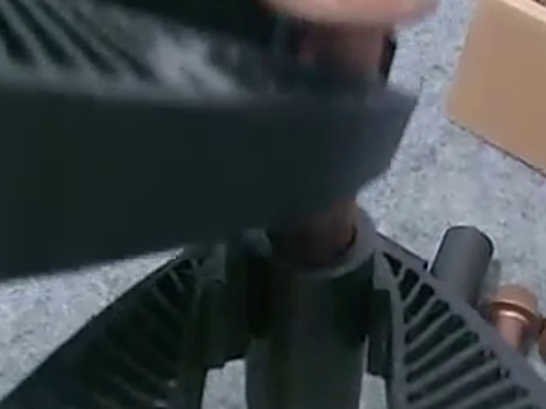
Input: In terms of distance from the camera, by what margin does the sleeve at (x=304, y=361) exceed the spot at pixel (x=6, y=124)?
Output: 60 mm
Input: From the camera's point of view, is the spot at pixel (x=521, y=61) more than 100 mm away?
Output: Yes
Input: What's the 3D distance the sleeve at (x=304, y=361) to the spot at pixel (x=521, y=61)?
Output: 212 mm
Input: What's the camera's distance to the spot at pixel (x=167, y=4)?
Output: 101 mm
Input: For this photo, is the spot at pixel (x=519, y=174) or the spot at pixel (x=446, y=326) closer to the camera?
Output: The spot at pixel (x=446, y=326)
